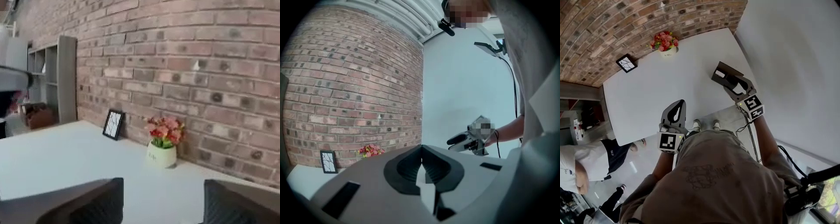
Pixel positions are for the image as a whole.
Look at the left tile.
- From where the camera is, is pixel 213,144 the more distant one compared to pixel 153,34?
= Nope.
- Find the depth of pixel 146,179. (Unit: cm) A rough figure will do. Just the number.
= 53
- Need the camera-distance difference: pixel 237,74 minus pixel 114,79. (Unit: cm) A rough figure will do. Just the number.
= -39
